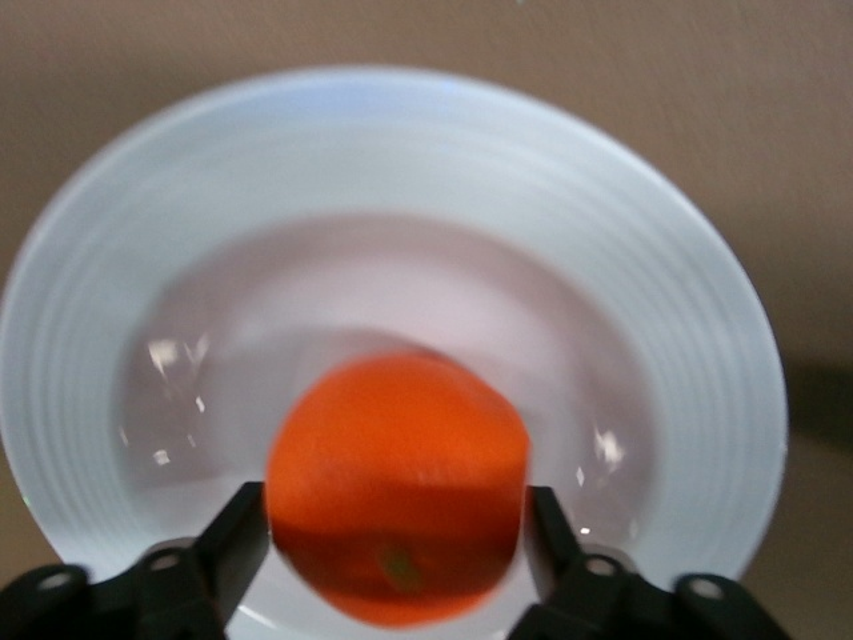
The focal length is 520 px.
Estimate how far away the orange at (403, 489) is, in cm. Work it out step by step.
Real size ~ 7.1 cm
Opposite edges: (269, 465), (524, 511)
Size in pixels = sqrt((524 - 269)**2 + (511 - 465)**2) = 259 px
Depth = focal length * real size / size in pixels = 520 * 7.1 / 259 = 14.3 cm
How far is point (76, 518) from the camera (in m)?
0.16
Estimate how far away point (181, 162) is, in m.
0.12
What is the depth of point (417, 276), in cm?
14.2
